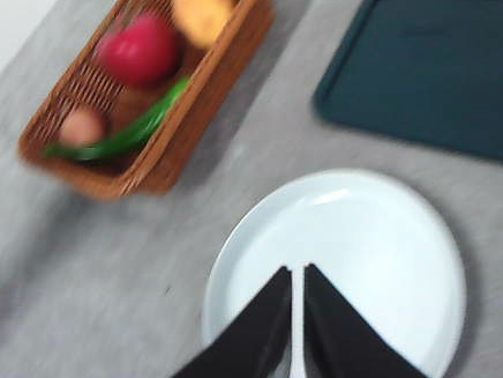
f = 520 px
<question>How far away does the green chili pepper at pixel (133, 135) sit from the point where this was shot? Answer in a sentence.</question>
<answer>The depth of the green chili pepper at pixel (133, 135) is 50.0 centimetres.</answer>
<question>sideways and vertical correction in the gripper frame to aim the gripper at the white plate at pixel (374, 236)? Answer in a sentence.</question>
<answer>The sideways and vertical offset from the gripper's axis to the white plate at pixel (374, 236) is 5.6 centimetres to the right and 11.5 centimetres down.</answer>
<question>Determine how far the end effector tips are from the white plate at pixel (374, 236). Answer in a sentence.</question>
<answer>From the end effector fingertips to the white plate at pixel (374, 236) it is 25.5 centimetres.</answer>
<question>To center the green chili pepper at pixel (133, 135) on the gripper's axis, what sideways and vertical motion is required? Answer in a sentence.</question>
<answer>The alignment correction needed for the green chili pepper at pixel (133, 135) in the gripper's frame is 15.6 centimetres to the left and 9.0 centimetres down.</answer>
